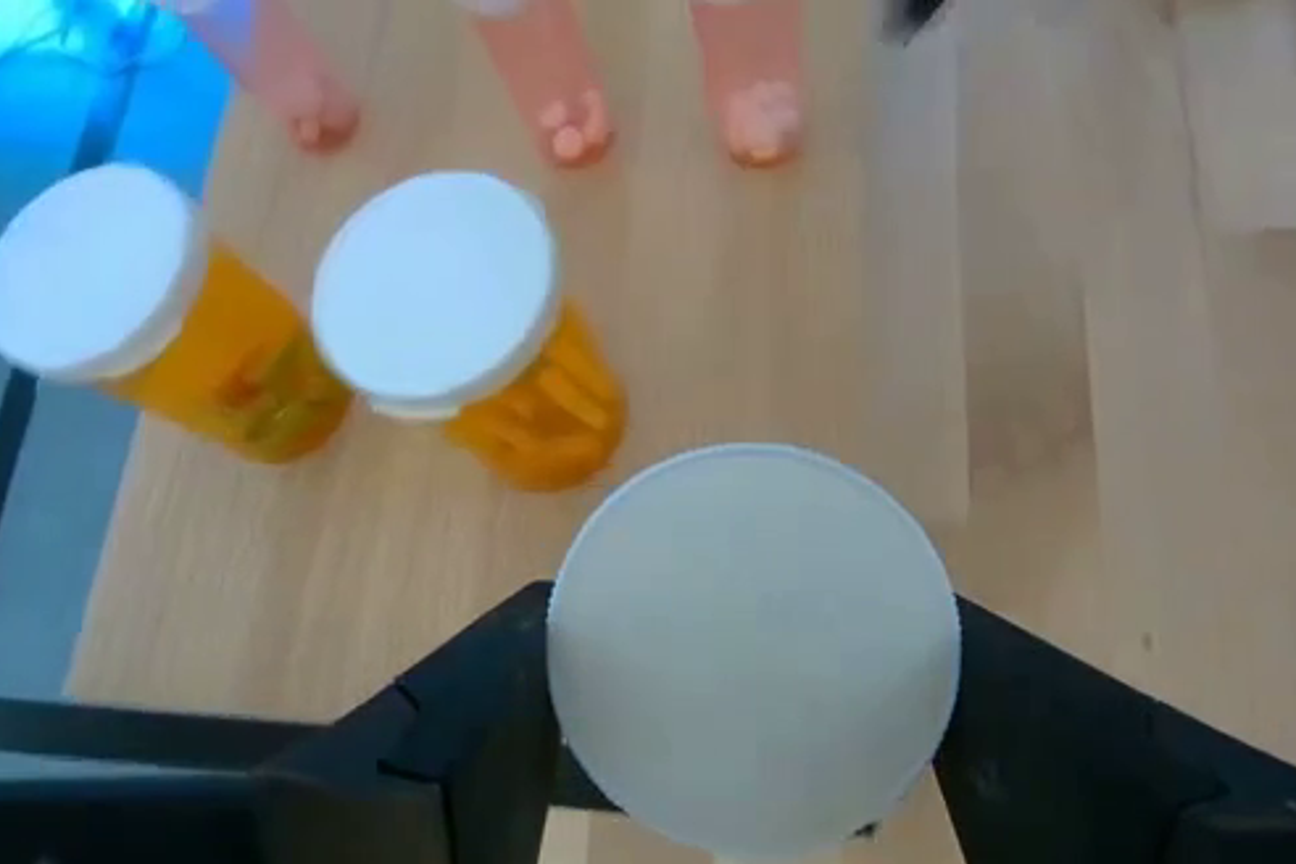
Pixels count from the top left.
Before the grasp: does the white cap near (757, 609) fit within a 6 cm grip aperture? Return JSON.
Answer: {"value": true}
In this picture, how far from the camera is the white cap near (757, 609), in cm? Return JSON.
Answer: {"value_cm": 10.4}
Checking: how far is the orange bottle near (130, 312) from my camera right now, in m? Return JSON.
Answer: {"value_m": 0.170}
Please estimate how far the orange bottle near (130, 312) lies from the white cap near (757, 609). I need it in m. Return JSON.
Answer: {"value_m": 0.146}
